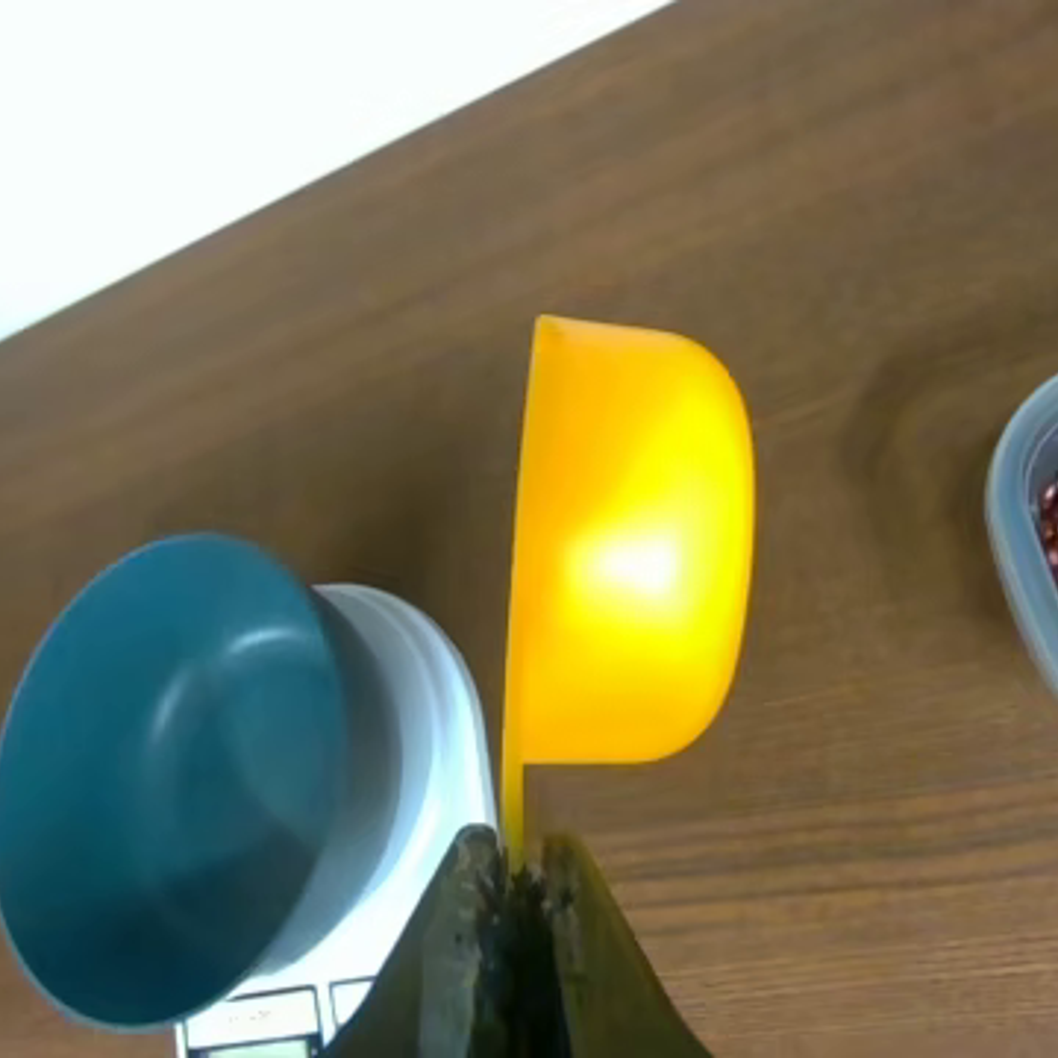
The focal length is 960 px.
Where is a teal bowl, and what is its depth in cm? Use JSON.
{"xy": [171, 765], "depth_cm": 40.3}
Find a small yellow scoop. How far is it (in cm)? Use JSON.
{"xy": [603, 686], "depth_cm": 10.0}
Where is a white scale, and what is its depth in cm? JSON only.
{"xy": [418, 789], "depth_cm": 35.3}
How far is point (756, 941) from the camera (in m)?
0.33
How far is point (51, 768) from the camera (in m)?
0.38
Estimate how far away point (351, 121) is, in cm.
52.5
